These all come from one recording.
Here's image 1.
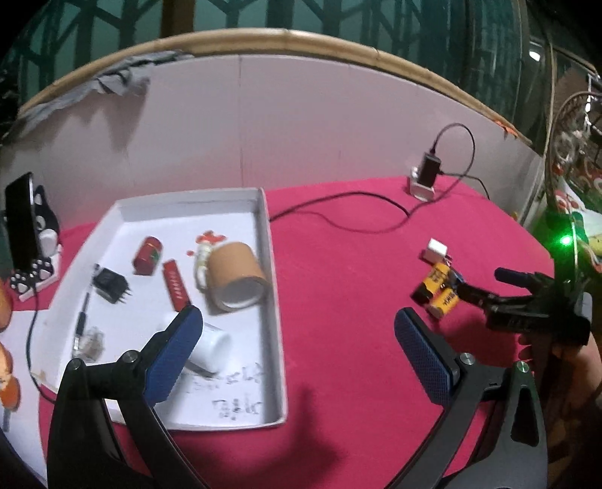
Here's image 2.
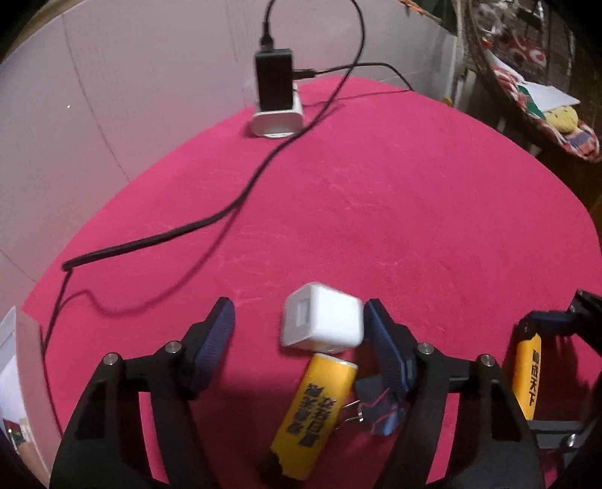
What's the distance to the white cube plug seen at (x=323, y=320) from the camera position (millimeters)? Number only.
93
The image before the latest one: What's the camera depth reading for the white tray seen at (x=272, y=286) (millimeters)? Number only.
200
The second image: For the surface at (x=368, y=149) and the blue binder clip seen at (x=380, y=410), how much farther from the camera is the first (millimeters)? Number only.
129
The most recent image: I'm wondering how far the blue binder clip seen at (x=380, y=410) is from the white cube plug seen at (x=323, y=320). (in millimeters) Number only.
53
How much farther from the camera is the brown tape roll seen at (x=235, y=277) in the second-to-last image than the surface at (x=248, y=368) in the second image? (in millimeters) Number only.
77
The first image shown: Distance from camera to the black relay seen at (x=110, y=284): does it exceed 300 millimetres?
No.
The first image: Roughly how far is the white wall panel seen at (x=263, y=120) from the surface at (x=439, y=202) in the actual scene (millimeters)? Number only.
403
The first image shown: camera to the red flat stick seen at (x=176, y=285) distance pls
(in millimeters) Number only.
215
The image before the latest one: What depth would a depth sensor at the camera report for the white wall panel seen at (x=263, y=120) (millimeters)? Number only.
340
